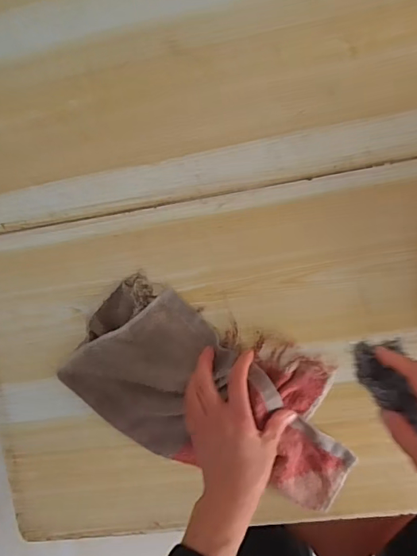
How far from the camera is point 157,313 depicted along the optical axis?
51.1 cm

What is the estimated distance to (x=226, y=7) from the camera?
18.87 inches

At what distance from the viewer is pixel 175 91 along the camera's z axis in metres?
0.50

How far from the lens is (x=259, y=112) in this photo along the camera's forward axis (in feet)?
1.64

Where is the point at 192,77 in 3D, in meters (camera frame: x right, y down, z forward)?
(-0.019, -0.229, 0.495)

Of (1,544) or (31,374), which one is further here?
(1,544)

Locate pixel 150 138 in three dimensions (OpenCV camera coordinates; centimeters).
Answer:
(-6.7, -16.2, 50.4)

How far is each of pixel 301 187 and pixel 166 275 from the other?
18.5 cm

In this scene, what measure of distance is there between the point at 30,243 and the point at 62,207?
59mm

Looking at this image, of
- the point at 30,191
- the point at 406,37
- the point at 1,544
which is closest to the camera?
the point at 406,37

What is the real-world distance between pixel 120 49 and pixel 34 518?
1.946 ft

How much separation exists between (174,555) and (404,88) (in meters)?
0.52

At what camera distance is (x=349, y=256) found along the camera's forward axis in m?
0.49

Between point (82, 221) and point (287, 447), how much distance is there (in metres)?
0.35

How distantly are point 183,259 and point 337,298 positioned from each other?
18.3 centimetres

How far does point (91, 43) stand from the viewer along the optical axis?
496 millimetres

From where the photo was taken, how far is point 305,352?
0.50 m

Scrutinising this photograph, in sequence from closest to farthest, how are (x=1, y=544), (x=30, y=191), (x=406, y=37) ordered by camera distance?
(x=406, y=37)
(x=30, y=191)
(x=1, y=544)

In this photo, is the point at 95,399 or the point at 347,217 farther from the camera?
the point at 95,399

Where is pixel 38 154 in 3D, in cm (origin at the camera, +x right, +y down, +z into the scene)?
(-20.3, -14.7, 51.7)

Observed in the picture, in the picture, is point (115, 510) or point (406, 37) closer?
point (406, 37)

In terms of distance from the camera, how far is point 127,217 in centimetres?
51.0

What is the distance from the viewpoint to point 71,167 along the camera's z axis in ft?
1.70
